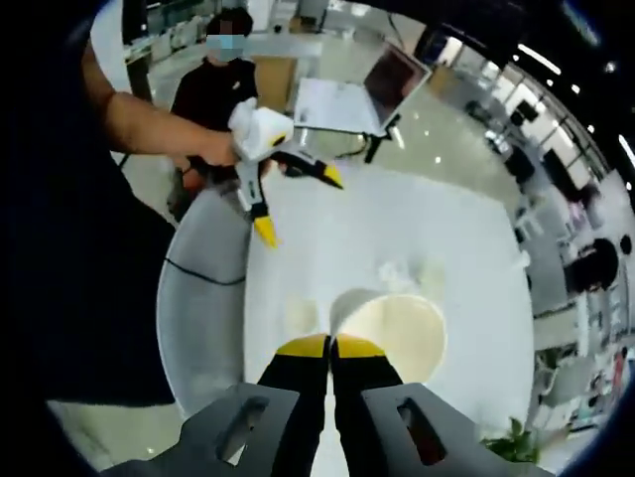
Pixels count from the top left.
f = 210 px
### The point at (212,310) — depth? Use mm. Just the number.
373

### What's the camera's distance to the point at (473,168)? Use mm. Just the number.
2518

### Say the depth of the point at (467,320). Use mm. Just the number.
523

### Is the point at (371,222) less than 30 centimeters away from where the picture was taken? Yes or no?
No.

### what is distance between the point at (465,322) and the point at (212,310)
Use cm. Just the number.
69.2

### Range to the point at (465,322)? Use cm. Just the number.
51.9

